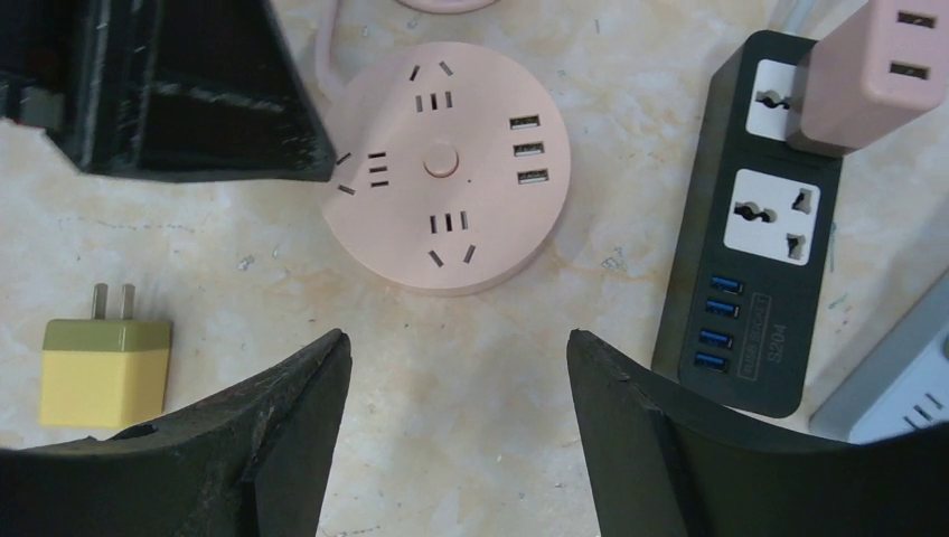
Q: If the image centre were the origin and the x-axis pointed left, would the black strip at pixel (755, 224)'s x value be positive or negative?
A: negative
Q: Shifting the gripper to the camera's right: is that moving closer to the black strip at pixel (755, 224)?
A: yes
